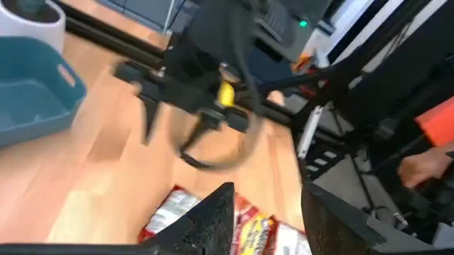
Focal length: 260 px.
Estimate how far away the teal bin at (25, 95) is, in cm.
41.9
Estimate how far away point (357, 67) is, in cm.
64.5
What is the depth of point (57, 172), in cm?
38.4
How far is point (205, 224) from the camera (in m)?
0.068
